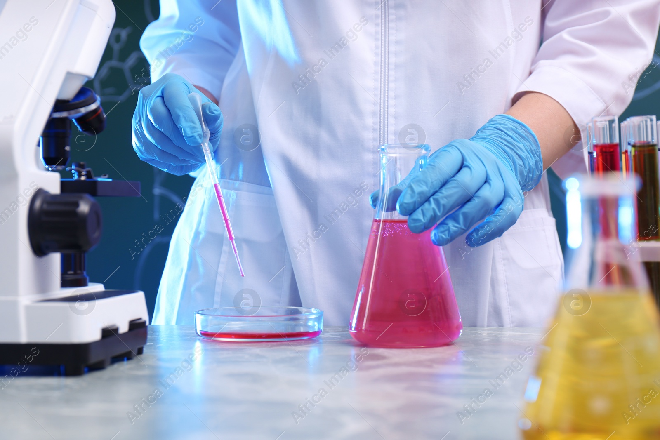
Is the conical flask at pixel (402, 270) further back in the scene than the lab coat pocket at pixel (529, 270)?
No
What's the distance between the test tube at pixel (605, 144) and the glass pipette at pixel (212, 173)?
~12.1 inches
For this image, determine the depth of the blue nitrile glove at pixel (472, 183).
~24.4 inches
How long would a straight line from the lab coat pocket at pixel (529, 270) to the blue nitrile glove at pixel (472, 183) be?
~6.1 inches
